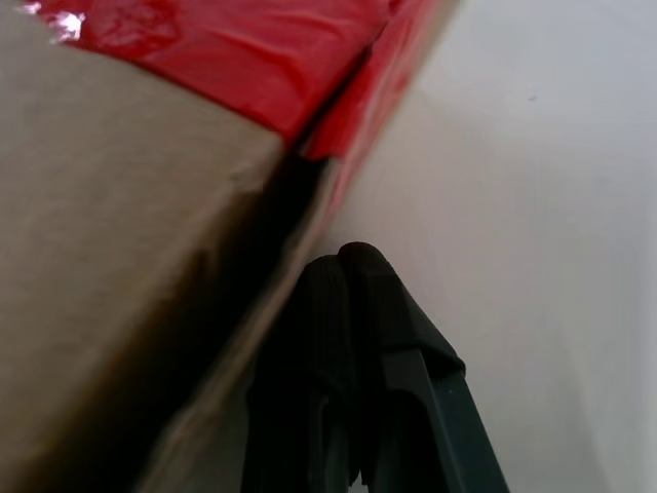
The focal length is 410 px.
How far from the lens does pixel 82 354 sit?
76 millimetres

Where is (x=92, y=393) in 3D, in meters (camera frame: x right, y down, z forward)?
(-0.042, 0.028, 0.074)

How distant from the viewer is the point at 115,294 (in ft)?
0.270

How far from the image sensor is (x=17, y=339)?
0.248 feet

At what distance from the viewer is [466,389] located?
0.061 meters

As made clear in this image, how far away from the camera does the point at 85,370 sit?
2.94 inches

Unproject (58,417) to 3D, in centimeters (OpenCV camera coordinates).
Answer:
(-4.7, 3.1, 7.1)

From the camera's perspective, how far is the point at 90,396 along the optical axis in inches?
2.91

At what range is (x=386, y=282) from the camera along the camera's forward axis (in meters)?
0.072

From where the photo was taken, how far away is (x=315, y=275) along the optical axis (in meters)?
0.074

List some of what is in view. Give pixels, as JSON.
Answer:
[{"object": "red tape", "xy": [247, 52]}]
